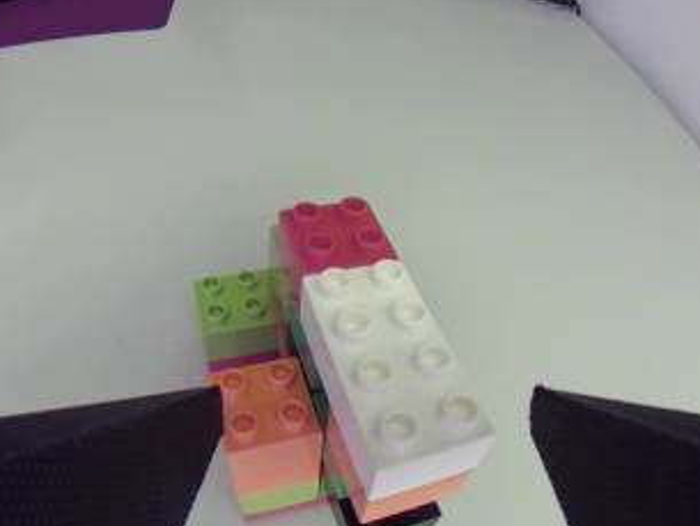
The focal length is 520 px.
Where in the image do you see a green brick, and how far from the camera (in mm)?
[232,297], 216 mm

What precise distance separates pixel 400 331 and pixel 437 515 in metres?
0.069

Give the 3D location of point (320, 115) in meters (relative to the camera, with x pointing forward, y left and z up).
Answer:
(0.373, 0.023, 0.107)

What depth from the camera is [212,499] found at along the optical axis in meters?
0.199

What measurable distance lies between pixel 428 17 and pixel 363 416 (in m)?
0.511

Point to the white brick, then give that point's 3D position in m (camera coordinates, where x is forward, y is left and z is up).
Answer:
(393,370), at (0.126, -0.011, -0.027)

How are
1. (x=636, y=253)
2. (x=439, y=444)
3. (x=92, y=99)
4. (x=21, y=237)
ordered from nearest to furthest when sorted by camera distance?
(x=439, y=444) → (x=21, y=237) → (x=636, y=253) → (x=92, y=99)

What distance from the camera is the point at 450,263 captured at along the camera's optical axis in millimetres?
300

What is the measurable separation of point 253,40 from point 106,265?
0.267m

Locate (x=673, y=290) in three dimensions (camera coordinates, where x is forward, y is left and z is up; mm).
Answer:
(312, -223, -19)

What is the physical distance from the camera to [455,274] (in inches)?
11.56

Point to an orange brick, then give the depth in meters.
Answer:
(269,405), 0.158 meters

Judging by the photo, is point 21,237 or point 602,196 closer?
point 21,237

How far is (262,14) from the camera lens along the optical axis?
473 mm

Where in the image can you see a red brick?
(338, 233)

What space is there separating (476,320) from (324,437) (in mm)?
143

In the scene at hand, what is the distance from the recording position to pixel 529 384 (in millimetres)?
253

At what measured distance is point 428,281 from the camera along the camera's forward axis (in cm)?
28.8

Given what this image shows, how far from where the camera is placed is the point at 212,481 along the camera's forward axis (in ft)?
0.670

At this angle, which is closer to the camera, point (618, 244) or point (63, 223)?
point (63, 223)

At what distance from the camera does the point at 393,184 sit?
33.5cm
